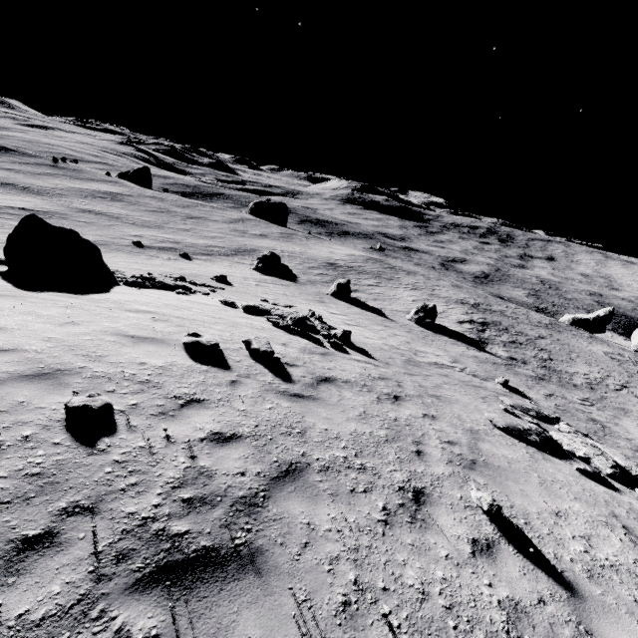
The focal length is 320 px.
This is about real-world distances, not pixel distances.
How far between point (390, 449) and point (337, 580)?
3.16 m

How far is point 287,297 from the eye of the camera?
88.6ft

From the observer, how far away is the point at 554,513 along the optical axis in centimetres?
596

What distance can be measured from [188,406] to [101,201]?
74239 millimetres

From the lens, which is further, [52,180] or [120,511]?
[52,180]

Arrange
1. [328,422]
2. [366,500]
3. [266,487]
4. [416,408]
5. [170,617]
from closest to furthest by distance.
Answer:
[170,617]
[266,487]
[366,500]
[328,422]
[416,408]

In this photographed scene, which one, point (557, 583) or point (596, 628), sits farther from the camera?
point (557, 583)

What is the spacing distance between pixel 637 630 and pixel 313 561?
13.8ft

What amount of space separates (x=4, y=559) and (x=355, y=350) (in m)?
12.0

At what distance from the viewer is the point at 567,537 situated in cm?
539

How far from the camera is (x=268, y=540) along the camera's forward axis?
3559mm

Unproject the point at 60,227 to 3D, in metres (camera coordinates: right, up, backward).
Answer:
(-10.31, 3.64, -12.72)

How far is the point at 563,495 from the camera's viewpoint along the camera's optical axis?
264 inches

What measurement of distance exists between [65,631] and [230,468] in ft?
7.11

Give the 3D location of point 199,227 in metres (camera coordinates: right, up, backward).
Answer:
(-22.38, 17.14, -59.94)

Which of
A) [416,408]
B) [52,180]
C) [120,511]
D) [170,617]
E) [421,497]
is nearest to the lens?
[170,617]

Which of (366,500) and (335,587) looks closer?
(335,587)

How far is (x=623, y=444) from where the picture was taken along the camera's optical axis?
1433 cm

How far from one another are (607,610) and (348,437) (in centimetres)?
406

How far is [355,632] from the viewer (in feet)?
9.78

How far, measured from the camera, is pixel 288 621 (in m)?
2.88

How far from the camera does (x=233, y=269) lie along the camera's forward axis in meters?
36.8

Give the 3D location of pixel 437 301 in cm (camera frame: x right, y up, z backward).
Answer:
(1559, 230, -4209)
